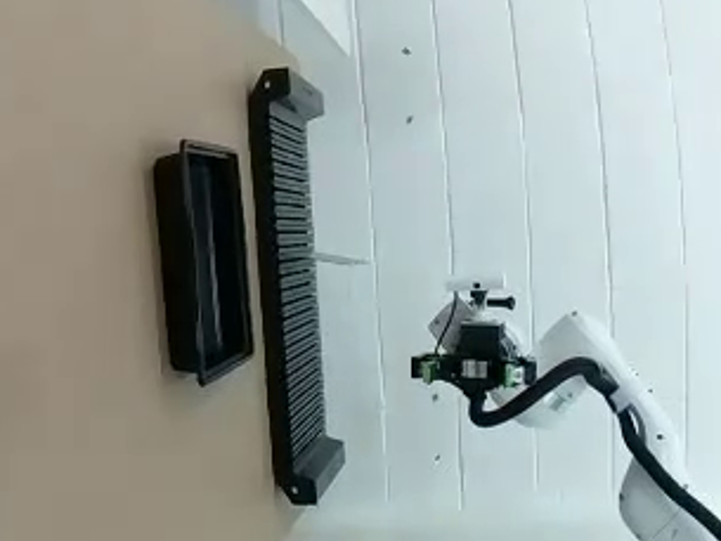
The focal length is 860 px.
**Which lies at a shorter distance from the camera: the spot at pixel column 135, row 390 or the spot at pixel column 398, row 386?**
The spot at pixel column 135, row 390.

**How far off is the spot at pixel column 471, row 452 from whoever took this picture?**
2.09 m.

**What is the depth value of the spot at pixel column 615, row 523?**
2.02 m.

**Is the spot at pixel column 410, row 22 at less than 2.6 m from the camera?**
Yes.

**Find the real distance, not the image one, between the spot at pixel column 414, row 490 and the spot at pixel column 592, row 504.**
0.45 m.

**Depth to the spot at pixel column 414, row 490, please.**
2.11 m.

**Length of the straight line joining the spot at pixel column 398, row 386 and the spot at pixel column 410, row 22?**
0.90 m.

**Tell me the distance between the camera and the spot at pixel column 592, row 504.**
2.05 m.

